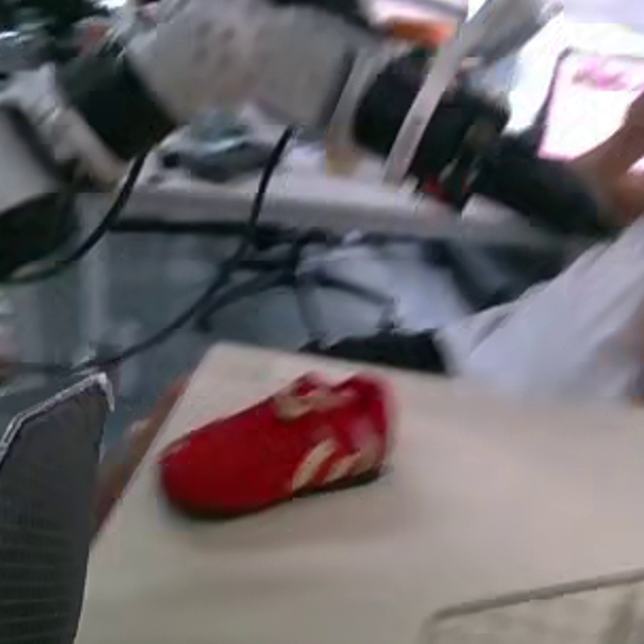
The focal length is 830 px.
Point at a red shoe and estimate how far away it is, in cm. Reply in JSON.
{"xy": [314, 437], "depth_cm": 52.2}
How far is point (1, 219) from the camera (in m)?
0.404
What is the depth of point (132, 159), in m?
0.422
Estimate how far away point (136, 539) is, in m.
0.494
